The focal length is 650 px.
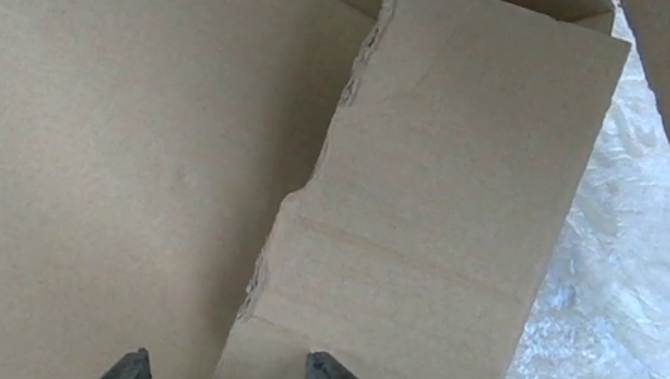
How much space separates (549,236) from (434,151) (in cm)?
3.3

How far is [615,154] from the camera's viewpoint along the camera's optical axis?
0.732 ft

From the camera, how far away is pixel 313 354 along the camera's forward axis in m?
0.14

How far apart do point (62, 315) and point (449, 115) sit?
117 millimetres

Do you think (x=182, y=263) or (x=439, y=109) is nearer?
(x=439, y=109)

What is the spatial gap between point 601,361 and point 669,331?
23mm

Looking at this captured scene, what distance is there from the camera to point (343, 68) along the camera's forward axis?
196 mm

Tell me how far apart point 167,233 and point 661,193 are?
156mm

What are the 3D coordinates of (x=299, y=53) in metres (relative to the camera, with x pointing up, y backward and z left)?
(0.039, -0.193, 0.011)

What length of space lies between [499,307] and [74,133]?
0.12 m

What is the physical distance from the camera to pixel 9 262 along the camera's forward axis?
0.17 metres

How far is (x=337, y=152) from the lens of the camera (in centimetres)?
15.6

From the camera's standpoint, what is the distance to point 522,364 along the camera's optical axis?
0.21 meters

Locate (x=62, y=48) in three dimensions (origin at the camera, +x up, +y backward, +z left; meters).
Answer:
(0.040, -0.176, 0.076)

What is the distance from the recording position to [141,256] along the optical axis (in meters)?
0.18

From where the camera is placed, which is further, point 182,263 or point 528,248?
point 182,263

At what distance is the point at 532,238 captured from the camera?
159 millimetres

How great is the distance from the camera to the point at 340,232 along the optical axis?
15.3 centimetres

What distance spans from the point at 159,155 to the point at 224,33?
4.0 centimetres

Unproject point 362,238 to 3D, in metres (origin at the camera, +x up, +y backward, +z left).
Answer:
(-0.011, -0.154, -0.006)

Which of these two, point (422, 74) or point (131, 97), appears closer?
point (422, 74)
